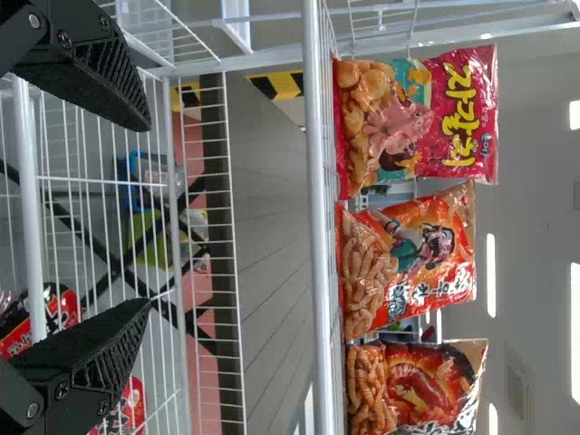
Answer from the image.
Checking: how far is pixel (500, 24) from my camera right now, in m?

0.45 meters.

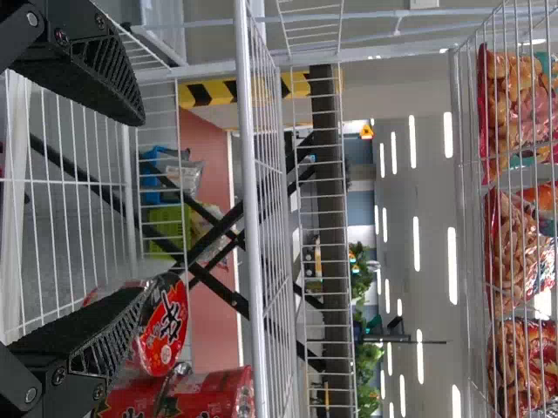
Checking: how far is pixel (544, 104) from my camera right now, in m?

0.42 meters.

